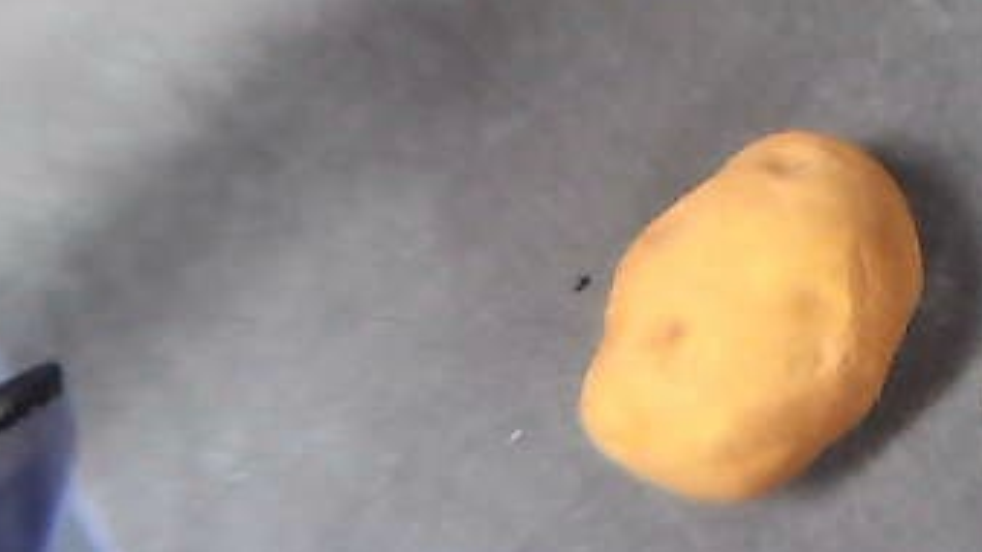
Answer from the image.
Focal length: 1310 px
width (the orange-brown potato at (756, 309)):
6.6 cm
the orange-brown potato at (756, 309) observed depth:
28.5 cm
